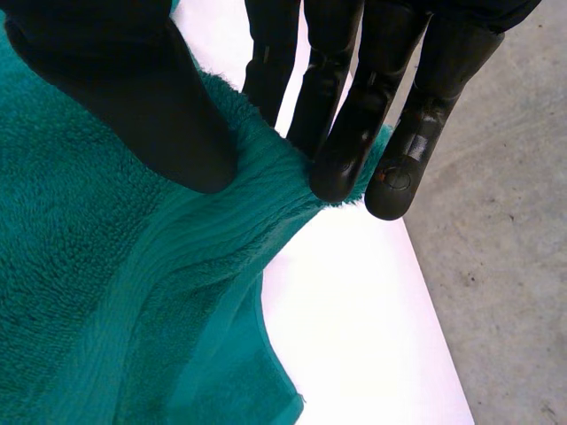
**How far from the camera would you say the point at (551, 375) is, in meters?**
Maybe 0.501 meters.

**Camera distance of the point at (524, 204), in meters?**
About 0.544 meters from the camera.

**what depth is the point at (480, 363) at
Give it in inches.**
Its depth is about 22.1 inches.

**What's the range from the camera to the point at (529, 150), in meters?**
0.547 meters.

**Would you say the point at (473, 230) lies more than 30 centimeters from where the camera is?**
yes

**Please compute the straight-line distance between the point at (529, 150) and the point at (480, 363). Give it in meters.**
Straight line: 0.352 meters.

